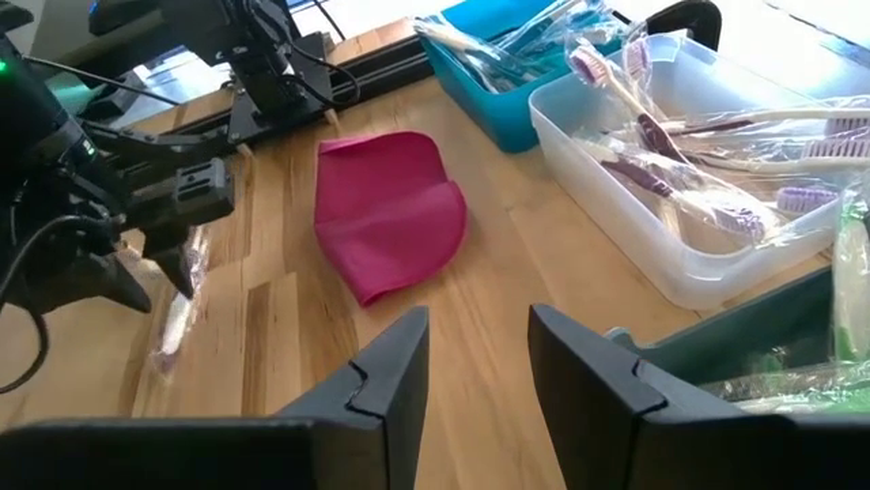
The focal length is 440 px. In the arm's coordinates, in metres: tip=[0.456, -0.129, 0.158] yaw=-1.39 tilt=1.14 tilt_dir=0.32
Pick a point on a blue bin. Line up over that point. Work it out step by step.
Blue bin: at (499, 127)
Where the gripper would land: below the picture
Error right in the picture ≈ 0.002 m
Error up in the picture ≈ 0.264 m
Picture right, in the arm's axes = (cos(yaw), sin(yaw)) = (cos(-1.39), sin(-1.39)) = (0.180, -0.984)
Picture up, in the arm's axes = (-sin(yaw), cos(yaw)) = (0.984, 0.180)
Move = error right * picture right + error up * picture up = 0.002 * (0.180, -0.984) + 0.264 * (0.984, 0.180) = (0.260, 0.046) m
Goal = tip + move = (0.456, -0.129) + (0.260, 0.046) = (0.716, -0.083) m
Distance to move = sqrt(0.260^2 + 0.046^2) = 0.264 m
Lined up already (within 0.02 m)? 0.264 >= 0.02, so no
